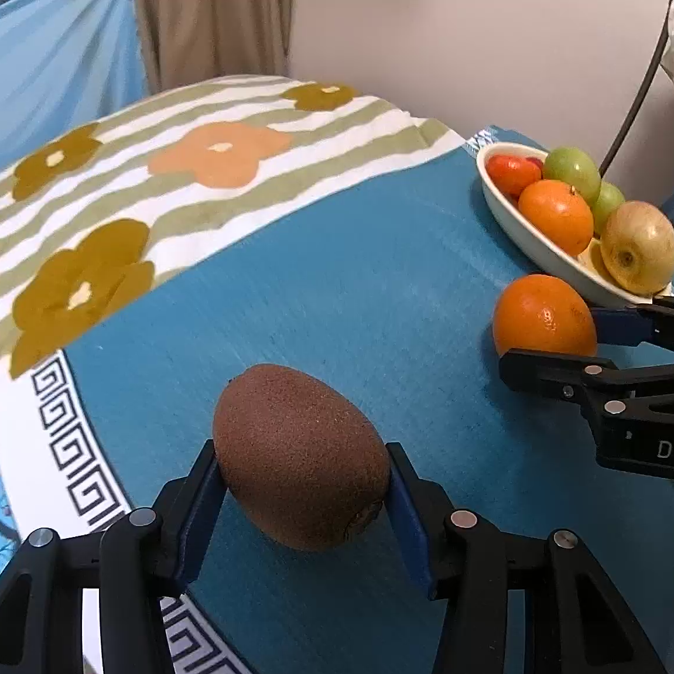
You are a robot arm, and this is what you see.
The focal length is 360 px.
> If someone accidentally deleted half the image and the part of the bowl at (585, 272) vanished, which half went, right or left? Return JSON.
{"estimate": "right"}
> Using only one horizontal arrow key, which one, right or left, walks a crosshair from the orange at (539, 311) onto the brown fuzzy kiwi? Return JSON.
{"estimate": "left"}
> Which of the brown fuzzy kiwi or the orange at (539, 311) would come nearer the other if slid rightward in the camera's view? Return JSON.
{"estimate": "the brown fuzzy kiwi"}
